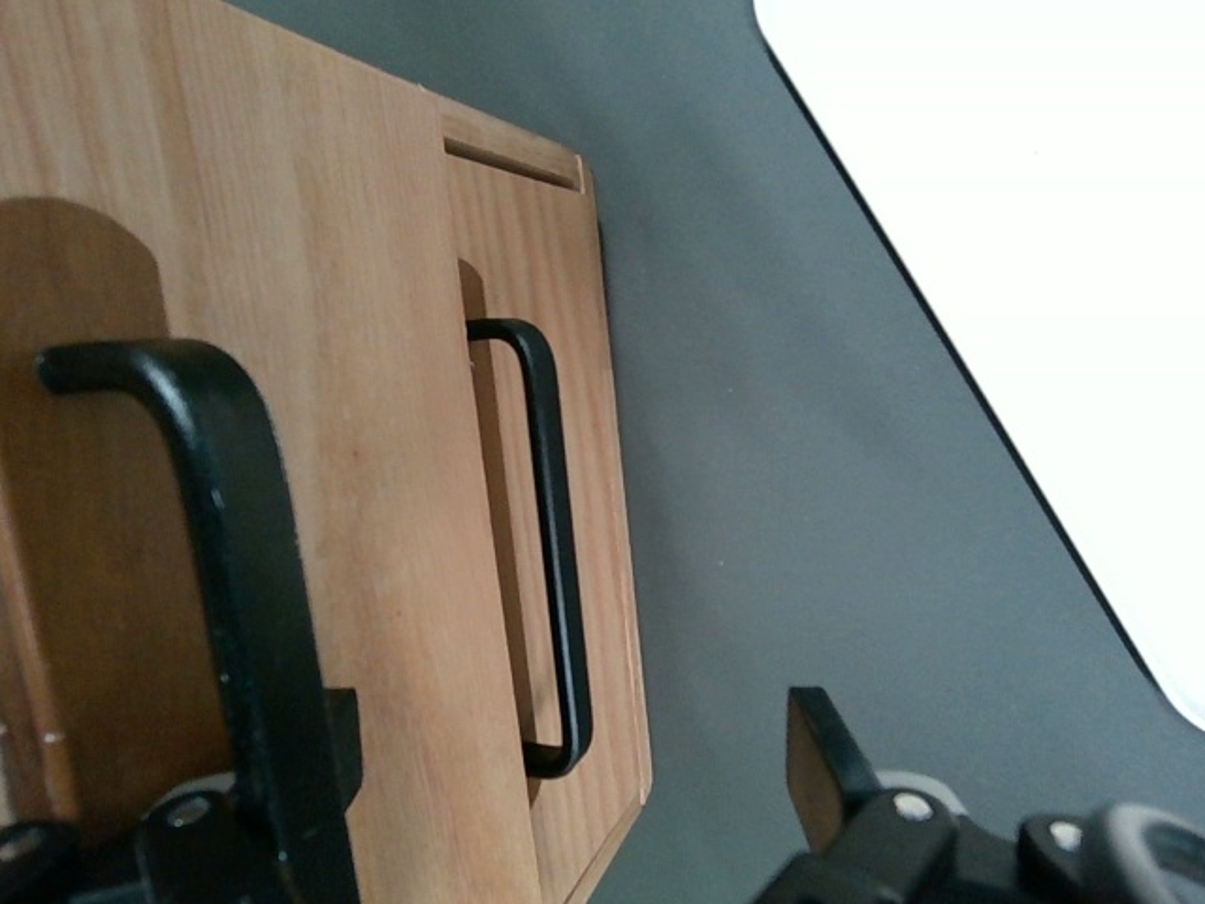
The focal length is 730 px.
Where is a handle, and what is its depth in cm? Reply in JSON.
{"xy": [202, 400], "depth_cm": 9.6}
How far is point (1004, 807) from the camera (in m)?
0.33
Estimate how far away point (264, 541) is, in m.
0.10
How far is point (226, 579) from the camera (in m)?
0.09
